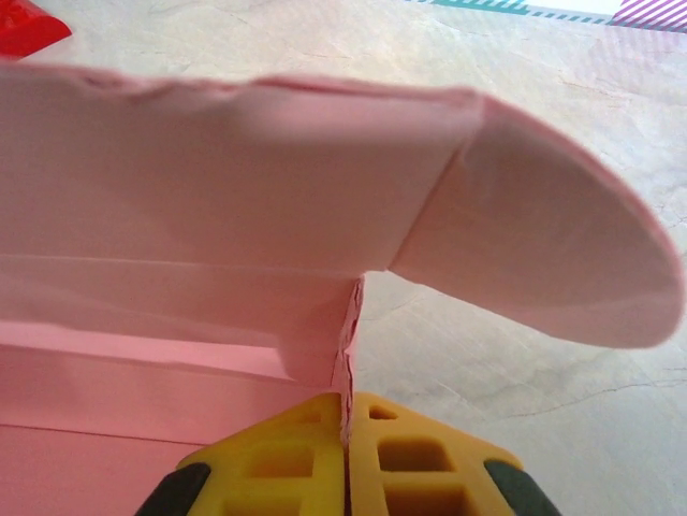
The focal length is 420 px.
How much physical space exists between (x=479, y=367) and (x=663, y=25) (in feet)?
1.363

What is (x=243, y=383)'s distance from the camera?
0.568 ft

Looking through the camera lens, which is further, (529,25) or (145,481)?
(529,25)

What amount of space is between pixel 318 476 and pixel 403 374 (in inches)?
5.73

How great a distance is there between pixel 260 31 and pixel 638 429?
0.349 metres

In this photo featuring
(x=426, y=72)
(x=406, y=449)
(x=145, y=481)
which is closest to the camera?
(x=406, y=449)

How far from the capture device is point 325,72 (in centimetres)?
30.6

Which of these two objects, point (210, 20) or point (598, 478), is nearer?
point (598, 478)

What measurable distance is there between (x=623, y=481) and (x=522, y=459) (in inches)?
1.80

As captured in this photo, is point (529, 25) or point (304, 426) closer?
point (304, 426)

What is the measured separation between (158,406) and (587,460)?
0.629 ft

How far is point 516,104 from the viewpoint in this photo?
1.017 feet

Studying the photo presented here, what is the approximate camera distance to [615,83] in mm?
339

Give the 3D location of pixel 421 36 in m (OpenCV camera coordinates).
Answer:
(0.068, -0.182, 0.342)

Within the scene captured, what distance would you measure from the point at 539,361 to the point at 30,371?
0.231m

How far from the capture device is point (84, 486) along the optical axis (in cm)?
16.8

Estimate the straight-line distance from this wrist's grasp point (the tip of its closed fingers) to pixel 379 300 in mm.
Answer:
128

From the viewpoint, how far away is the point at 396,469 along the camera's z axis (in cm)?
7.2

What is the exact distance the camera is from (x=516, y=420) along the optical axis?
0.194m

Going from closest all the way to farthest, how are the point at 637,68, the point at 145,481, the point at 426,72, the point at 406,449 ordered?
the point at 406,449, the point at 145,481, the point at 426,72, the point at 637,68

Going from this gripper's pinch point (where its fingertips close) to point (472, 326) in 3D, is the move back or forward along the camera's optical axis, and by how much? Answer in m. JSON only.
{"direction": "forward", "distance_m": 0.123}

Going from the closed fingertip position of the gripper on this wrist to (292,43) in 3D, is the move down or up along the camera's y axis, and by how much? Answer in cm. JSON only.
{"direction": "up", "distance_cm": 19.9}

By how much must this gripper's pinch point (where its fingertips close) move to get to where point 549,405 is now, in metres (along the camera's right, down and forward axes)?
(0.099, 0.035, 0.107)

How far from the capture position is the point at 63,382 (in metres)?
0.175

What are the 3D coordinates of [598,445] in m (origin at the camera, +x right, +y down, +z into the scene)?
(0.120, 0.086, 0.192)

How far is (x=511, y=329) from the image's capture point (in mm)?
218

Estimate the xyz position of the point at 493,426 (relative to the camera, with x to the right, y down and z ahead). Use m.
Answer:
(0.071, 0.076, 0.192)
